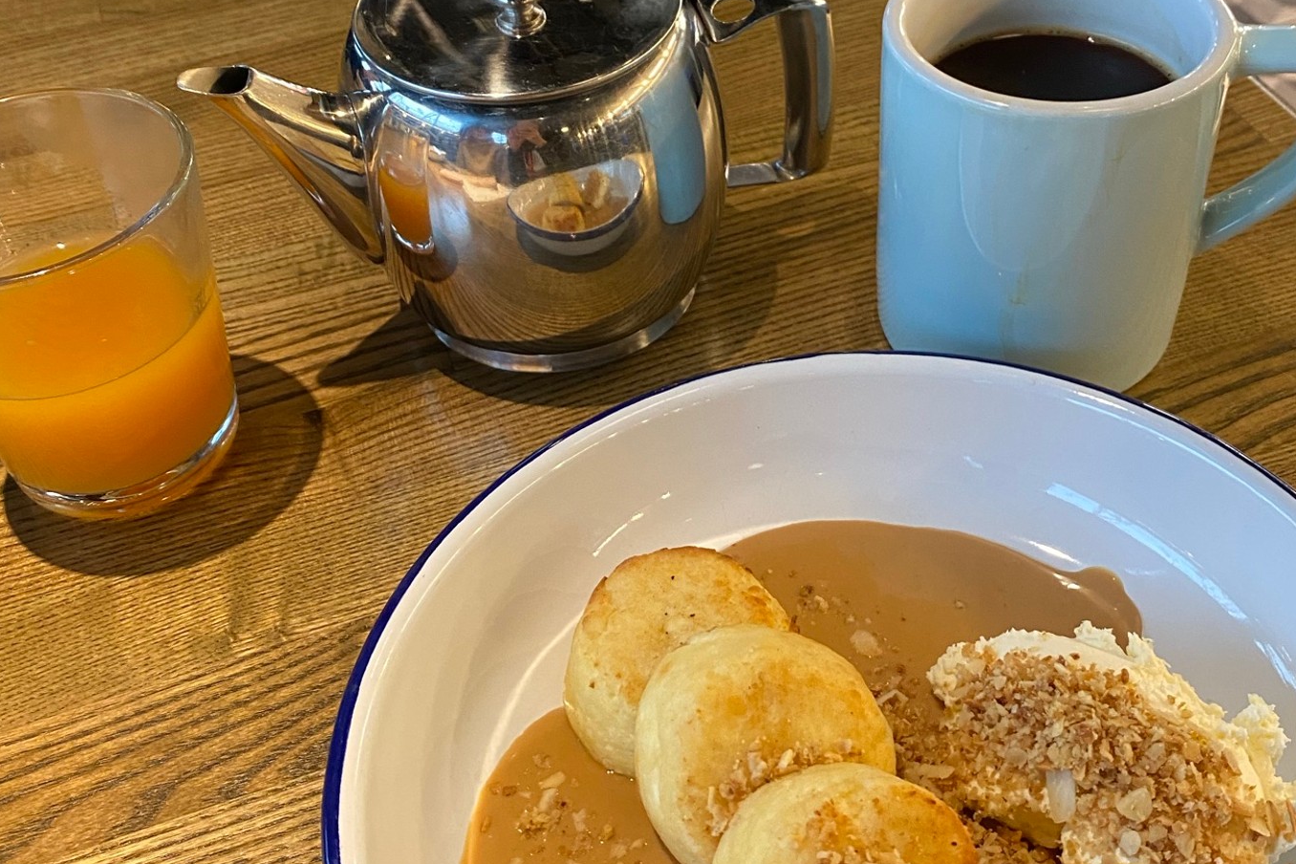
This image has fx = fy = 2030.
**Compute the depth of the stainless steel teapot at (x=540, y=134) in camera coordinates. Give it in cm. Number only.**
52.6

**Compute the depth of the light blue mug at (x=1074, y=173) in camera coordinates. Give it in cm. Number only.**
50.1

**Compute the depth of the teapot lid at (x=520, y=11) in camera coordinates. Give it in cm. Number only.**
53.3

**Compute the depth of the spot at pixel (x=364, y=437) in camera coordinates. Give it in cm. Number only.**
56.8

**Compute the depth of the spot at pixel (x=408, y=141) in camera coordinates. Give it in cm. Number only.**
53.2

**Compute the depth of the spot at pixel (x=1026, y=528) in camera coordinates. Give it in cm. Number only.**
52.5

